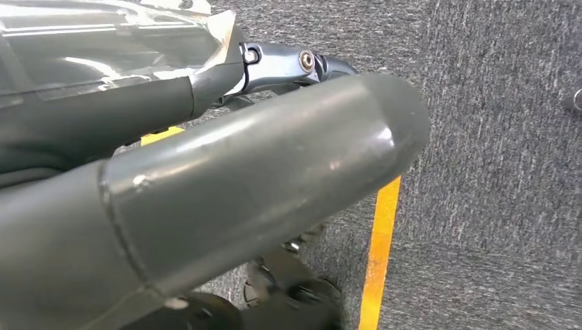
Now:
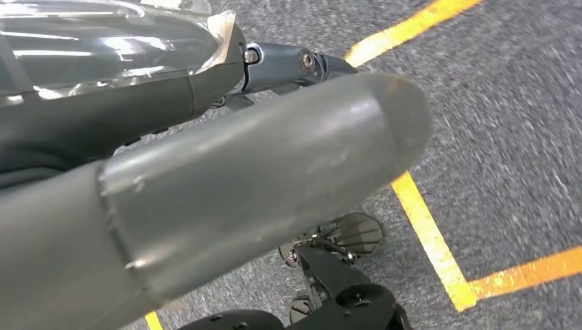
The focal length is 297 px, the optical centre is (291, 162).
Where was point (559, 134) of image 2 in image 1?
[502, 171]
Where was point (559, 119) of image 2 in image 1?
[504, 157]
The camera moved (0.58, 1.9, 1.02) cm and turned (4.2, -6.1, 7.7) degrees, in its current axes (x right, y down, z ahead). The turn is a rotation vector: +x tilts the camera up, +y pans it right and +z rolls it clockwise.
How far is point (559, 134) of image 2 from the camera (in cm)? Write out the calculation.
Same point in image 1: (502, 171)
Lens distortion: small
With the camera's turn undone = (502, 171) rotated by (-4.2, 6.1, -7.7) degrees = (555, 161)
Parallax in y = 161 - 134 = 27 px
Pixels from centre = 161 - 162 = -1 px
Depth = (focal length × move down - pixels from centre × move ahead) / parallax = (297 × 1.9 - (-1) × 1.02) / 27 = (564.3 - (-1.02)) / 27 = 565.32 / 27 = 20.9 cm
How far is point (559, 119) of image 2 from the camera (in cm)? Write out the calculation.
Same point in image 1: (504, 157)
Lens distortion: small
With the camera's turn undone = (504, 157) rotated by (-4.2, 6.1, -7.7) degrees = (554, 146)
Parallax in y = 146 - 119 = 27 px
Pixels from centre = 146 - 162 = -16 px
Depth = (focal length × move down - pixels from centre × move ahead) / parallax = (297 × 1.9 - (-16) × 1.02) / 27 = (564.3 - (-16.32)) / 27 = 580.62 / 27 = 21.5 cm
